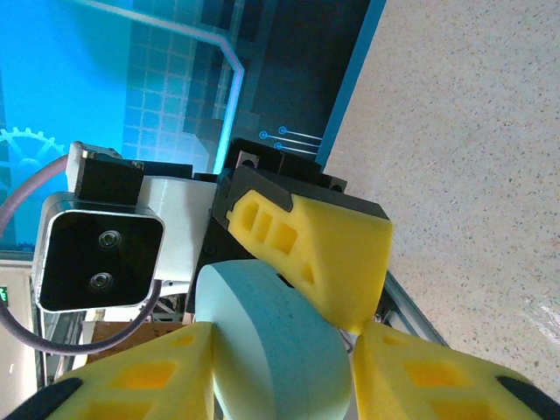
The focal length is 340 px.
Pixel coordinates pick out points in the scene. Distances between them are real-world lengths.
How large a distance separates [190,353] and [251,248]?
0.048 metres

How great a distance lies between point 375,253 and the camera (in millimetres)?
96

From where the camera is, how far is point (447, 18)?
45.4cm

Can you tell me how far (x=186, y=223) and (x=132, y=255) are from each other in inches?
1.38

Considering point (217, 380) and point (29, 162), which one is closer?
point (217, 380)

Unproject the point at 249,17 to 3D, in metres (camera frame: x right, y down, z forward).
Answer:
(-0.057, -0.357, 0.620)

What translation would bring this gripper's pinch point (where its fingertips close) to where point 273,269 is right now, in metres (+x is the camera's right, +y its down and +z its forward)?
(-0.004, -0.018, 0.007)

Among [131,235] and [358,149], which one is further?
[358,149]

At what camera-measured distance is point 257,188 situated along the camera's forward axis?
0.379 ft

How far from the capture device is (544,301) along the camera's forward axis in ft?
1.007

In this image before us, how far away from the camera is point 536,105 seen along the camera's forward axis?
0.333 metres

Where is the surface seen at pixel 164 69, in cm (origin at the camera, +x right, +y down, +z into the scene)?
(-21.6, -26.5, 62.7)

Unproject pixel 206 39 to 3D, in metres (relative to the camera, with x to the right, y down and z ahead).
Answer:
(-0.136, -0.317, 0.621)

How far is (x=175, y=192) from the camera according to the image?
0.528 feet

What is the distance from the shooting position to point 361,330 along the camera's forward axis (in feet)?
0.277

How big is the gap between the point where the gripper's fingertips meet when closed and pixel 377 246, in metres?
0.036

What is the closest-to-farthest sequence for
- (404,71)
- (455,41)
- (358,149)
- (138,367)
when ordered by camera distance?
(138,367), (455,41), (404,71), (358,149)

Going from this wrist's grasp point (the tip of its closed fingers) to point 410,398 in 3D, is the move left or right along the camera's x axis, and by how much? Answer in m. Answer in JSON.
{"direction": "right", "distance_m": 0.020}

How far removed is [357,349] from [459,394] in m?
0.029

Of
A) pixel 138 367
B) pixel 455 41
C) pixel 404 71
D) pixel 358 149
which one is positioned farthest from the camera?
pixel 358 149

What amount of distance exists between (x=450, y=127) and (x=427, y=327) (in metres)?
0.254

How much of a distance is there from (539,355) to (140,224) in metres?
0.357

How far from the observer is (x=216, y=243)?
16.2 cm

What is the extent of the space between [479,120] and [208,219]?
365 millimetres

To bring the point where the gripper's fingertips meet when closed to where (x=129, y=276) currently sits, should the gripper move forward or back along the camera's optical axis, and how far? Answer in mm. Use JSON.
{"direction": "forward", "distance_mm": 46}

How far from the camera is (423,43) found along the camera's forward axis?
49.2 cm

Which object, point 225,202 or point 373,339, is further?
point 225,202
